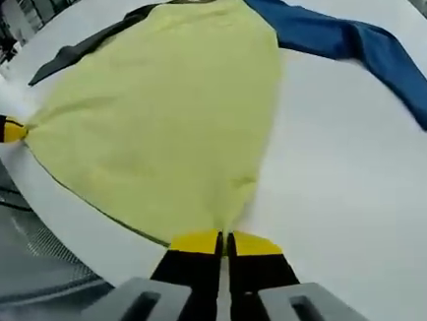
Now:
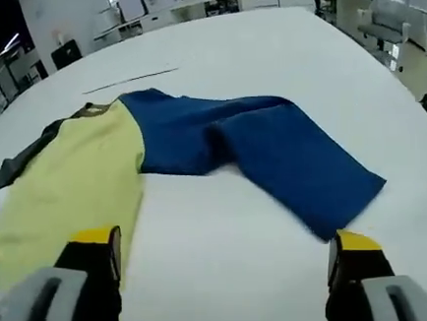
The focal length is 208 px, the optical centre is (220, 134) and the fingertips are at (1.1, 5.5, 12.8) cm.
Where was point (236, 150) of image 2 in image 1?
[364, 50]
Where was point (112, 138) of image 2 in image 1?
[232, 18]
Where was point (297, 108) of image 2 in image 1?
[398, 43]
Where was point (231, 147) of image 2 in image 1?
[361, 46]
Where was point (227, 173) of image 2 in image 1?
[357, 65]
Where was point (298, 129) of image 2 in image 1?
[401, 56]
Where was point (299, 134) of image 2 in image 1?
[402, 59]
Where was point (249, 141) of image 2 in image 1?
[372, 48]
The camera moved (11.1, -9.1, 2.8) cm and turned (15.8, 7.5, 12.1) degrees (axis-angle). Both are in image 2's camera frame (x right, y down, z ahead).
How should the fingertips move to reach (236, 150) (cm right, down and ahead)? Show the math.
Match in image 1: (364, 50)
Lens distortion: too large to triangulate
Depth: about 20.6 cm
Right of the camera = (x - centre x) * depth / focal length = (236 - 220) * 20.6 / 208 = 1.6 cm
Down from the camera = (y - centre y) * depth / focal length = (150 - 134) * 20.6 / 208 = 1.6 cm
From the fingertips = (right, down, depth) - fingertips = (1.6, 1.6, 20.6) - (1.1, 5.5, 12.8) = (0.5, -3.9, 7.8) cm
Between the fingers? no
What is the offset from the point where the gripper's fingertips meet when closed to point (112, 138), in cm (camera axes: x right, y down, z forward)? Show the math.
Match in image 1: (232, 18)
Lens distortion: too large to triangulate
Depth: about 28.0 cm
Right of the camera: about -16.0 cm
Down from the camera: about 0.6 cm
From the fingertips = (right, down, depth) - fingertips = (-16.0, 0.6, 28.0) - (1.1, 5.5, 12.8) = (-17.1, -4.9, 15.2) cm
Between the fingers? no
